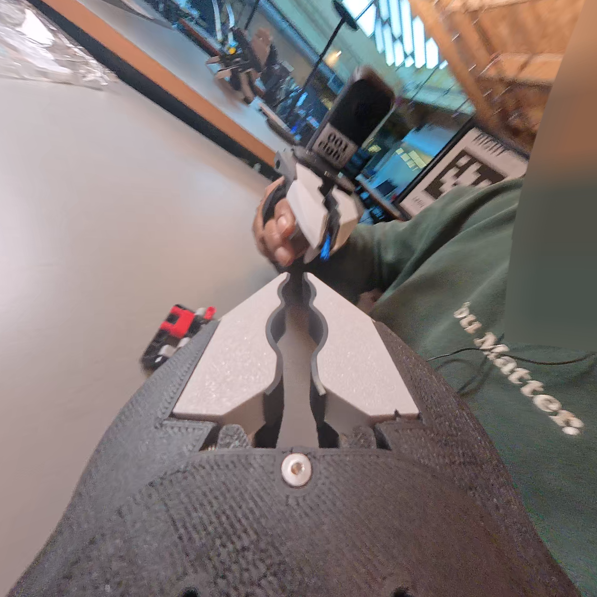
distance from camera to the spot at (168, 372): 7.5 cm
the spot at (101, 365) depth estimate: 15.3 cm
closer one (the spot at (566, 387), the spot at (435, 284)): The spot at (566, 387)
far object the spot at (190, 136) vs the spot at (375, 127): The spot at (190, 136)
